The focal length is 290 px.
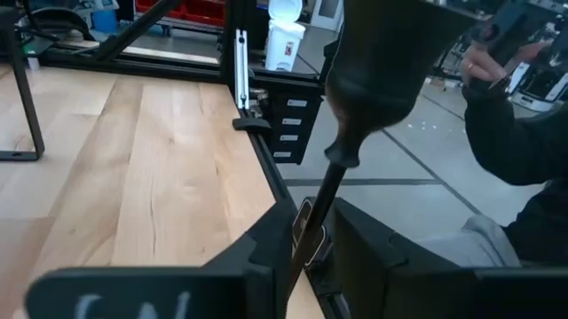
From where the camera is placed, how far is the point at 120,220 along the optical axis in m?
0.251

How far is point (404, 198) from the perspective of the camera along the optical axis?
1.848 meters

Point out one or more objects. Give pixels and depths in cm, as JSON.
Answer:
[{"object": "black candle stick holder", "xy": [373, 81], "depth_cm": 6.6}]

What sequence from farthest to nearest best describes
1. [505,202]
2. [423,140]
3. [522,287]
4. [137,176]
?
[423,140] → [505,202] → [137,176] → [522,287]

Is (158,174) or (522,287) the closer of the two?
(522,287)

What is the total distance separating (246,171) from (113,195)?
0.473 ft

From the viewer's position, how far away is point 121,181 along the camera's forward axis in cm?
29.2

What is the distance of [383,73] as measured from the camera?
0.213ft

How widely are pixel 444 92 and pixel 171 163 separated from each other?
208.88 inches

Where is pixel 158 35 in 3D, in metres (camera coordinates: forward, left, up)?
(3.879, 1.744, 1.732)

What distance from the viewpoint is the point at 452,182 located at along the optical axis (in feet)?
7.150

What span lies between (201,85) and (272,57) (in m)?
3.629

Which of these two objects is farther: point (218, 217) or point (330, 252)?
point (218, 217)

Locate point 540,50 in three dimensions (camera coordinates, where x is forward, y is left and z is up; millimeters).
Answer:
(432, -387, 169)

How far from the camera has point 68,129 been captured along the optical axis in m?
0.344

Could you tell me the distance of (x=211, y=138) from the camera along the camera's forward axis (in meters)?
0.402

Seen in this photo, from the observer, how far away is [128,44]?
1.633ft

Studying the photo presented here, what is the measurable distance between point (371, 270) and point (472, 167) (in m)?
2.955
